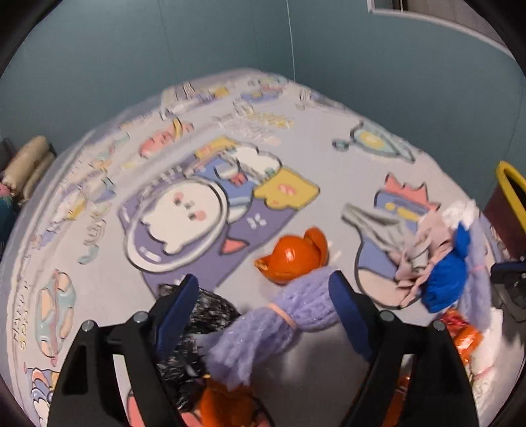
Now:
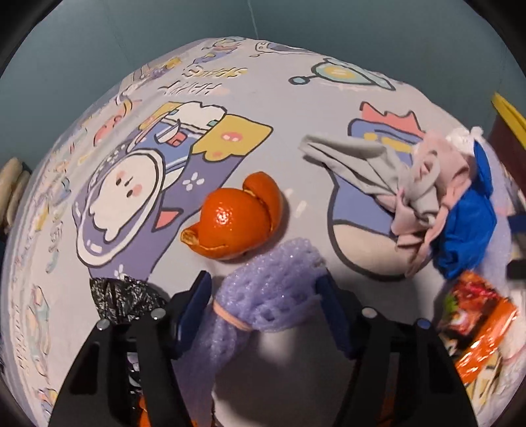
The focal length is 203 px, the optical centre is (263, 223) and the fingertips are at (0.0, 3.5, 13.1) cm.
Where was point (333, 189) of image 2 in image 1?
[360, 244]
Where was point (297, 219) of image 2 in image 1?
[334, 262]
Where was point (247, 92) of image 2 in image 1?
[297, 147]
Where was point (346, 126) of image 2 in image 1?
[373, 196]
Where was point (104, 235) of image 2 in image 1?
[162, 247]
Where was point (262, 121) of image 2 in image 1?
[312, 181]
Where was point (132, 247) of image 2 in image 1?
[198, 264]
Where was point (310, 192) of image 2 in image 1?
[344, 244]
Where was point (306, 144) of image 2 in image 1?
[346, 209]
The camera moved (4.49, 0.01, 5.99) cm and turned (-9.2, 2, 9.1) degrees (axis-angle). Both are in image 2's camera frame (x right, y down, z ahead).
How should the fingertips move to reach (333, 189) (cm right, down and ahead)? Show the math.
Match in image 1: (360, 244)
Lens distortion: too large to triangulate
Depth ≈ 14.4 cm
Right of the camera ≈ 5.3 cm
Down from the camera ≈ -2.6 cm
Offset = (right, down, depth) - fingertips = (5.3, -2.6, 14.4) - (0.0, 3.5, 13.1) = (5.3, -6.1, 1.3) cm
Would the fingertips close on that exact spot? no
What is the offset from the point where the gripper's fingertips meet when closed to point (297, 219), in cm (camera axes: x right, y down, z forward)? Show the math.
Match in image 1: (334, 262)
Lens distortion: too large to triangulate
Depth ≈ 13.8 cm
Right of the camera = (x - centre x) × depth / focal length = (297 - 263) × 13.8 / 203 = 2.3 cm
Down from the camera = (y - centre y) × depth / focal length = (219 - 223) × 13.8 / 203 = -0.3 cm
Offset = (right, down, depth) - fingertips = (2.3, -0.3, 13.8) - (0.0, 3.5, 13.1) = (2.3, -3.8, 0.7) cm
Would the fingertips close on that exact spot? no
